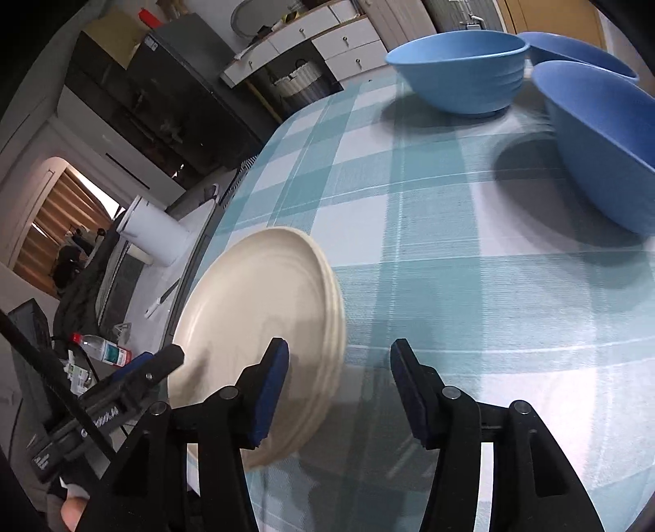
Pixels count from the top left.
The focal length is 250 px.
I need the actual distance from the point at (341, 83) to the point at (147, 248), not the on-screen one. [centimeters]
131.0 cm
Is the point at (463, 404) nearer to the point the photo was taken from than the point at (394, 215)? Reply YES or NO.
YES
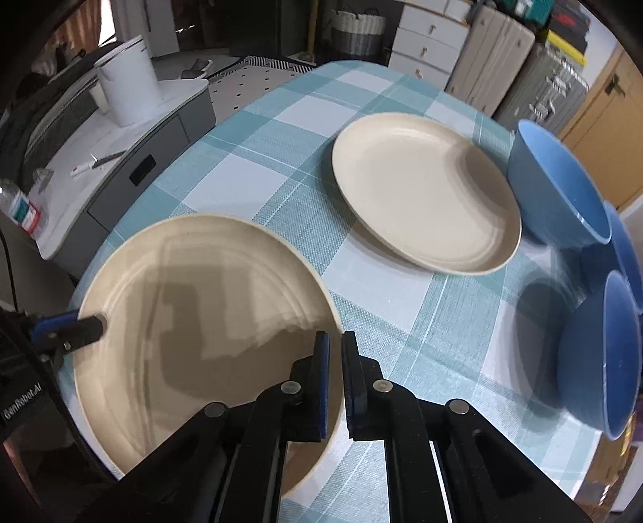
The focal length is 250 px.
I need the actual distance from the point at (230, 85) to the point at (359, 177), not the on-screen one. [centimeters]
141.0 cm
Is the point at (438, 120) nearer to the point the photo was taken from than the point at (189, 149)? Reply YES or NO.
NO
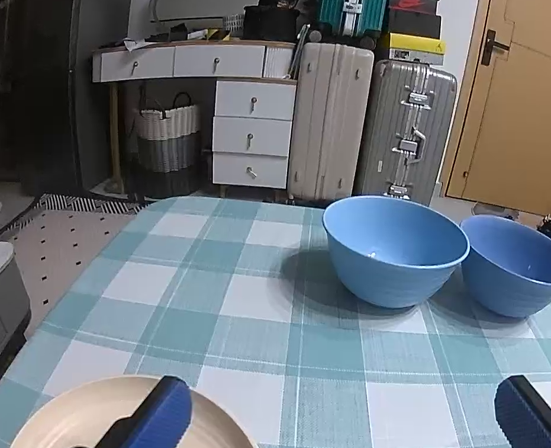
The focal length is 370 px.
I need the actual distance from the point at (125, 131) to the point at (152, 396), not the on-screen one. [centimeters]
195.0 cm
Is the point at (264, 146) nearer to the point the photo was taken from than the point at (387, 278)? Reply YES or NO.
NO
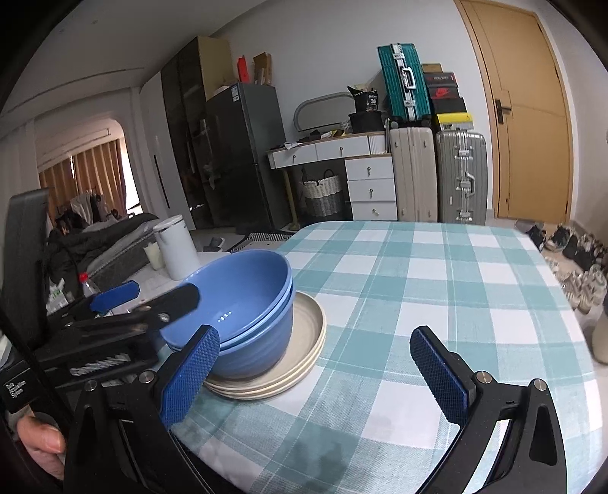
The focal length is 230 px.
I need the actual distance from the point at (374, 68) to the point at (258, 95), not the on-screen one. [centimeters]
103.5 cm
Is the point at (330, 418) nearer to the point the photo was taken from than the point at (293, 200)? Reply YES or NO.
YES
